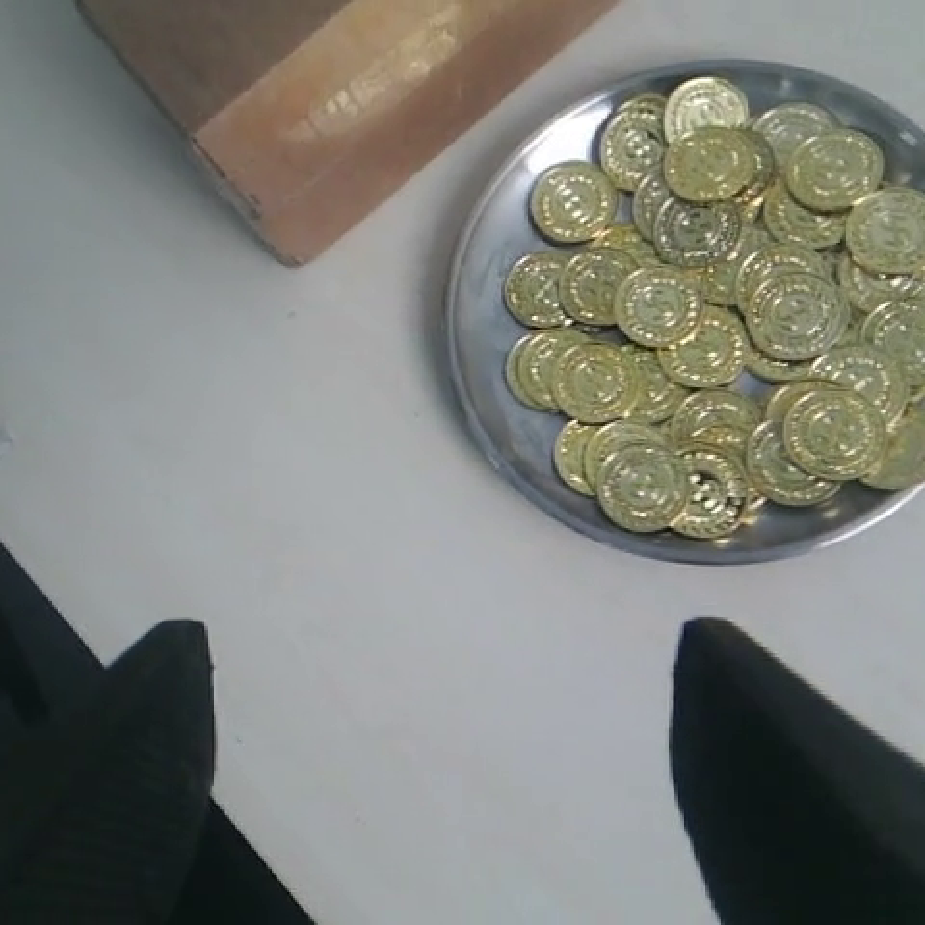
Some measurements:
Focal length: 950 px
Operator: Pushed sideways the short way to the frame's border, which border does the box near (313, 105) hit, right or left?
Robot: left
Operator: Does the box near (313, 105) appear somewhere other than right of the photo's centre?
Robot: yes
